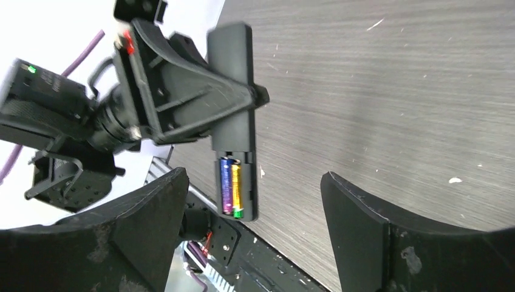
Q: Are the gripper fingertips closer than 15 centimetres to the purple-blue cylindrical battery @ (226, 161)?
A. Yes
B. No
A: A. Yes
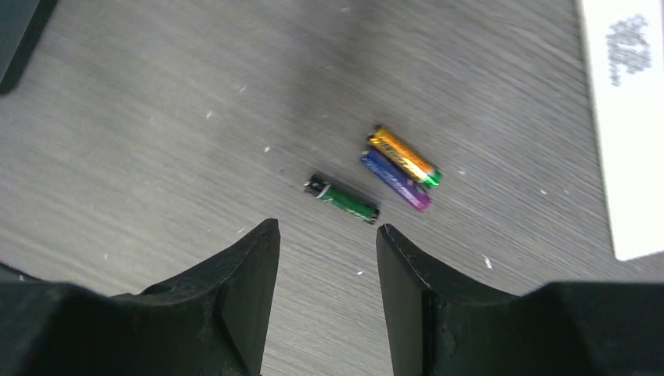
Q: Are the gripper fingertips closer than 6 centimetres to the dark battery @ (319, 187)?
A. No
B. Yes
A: B. Yes
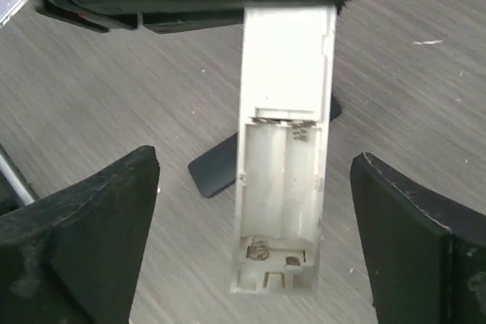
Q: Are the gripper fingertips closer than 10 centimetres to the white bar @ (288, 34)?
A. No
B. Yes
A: B. Yes
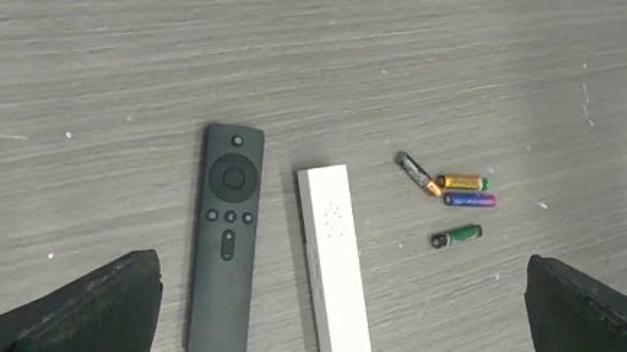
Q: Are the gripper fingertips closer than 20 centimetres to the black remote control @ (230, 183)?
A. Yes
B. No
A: B. No
